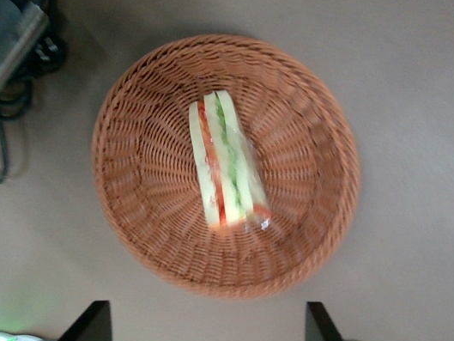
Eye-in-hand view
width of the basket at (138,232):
29 cm
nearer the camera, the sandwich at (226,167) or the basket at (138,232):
the sandwich
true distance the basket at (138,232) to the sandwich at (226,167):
18 cm
